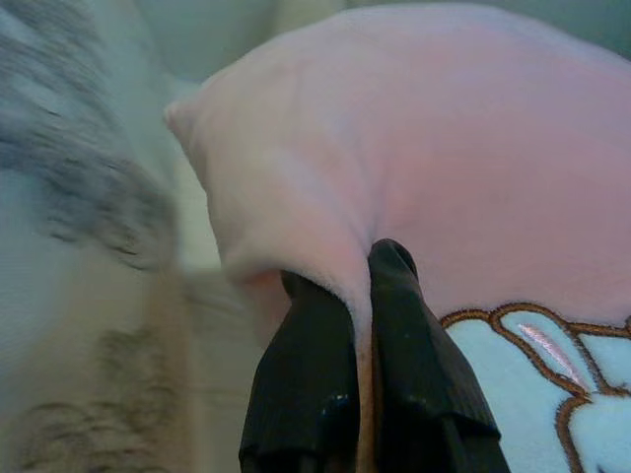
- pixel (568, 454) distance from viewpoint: 8.8 cm
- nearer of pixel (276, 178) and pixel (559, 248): pixel (276, 178)
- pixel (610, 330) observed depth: 11.3 cm
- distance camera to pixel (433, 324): 6.9 cm
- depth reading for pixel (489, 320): 11.1 cm
